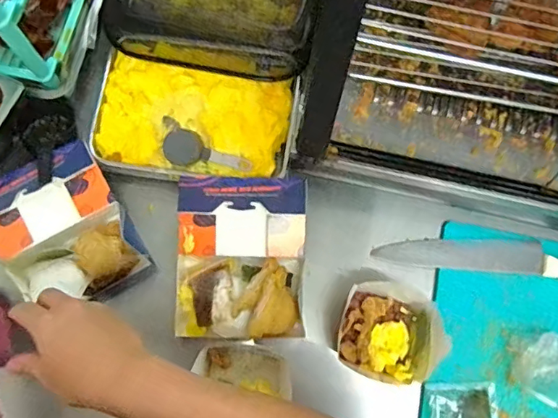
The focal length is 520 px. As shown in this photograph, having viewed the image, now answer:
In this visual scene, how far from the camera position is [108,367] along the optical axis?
17.96 inches

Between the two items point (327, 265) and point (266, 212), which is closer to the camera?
point (266, 212)

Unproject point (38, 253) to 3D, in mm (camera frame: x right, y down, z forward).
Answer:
(-334, 62, 709)

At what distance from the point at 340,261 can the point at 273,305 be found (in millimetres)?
175

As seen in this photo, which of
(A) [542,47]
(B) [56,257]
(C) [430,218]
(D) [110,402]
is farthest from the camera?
(C) [430,218]

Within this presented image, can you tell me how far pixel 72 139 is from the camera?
736 mm

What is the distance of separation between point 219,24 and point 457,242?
1.694 feet

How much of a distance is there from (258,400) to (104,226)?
397 mm

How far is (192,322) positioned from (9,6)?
463mm

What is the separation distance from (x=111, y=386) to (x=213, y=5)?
2.101 ft

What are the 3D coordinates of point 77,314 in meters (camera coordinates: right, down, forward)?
(-0.189, 0.099, 0.479)

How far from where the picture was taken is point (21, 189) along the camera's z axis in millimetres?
710

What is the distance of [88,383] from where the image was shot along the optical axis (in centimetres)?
45.0

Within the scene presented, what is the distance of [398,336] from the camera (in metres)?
0.698

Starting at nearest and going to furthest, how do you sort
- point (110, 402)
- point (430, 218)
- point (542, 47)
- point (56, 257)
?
point (110, 402)
point (542, 47)
point (56, 257)
point (430, 218)

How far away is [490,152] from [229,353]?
0.436 metres

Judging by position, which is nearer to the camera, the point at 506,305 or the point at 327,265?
the point at 506,305

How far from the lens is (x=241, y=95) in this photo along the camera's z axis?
2.556ft

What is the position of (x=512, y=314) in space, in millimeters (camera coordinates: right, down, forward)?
(330, 150, 737)

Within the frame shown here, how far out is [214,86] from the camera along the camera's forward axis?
0.780m

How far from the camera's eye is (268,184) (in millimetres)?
713

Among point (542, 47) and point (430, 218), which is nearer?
point (542, 47)

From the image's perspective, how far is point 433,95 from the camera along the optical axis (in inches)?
27.46
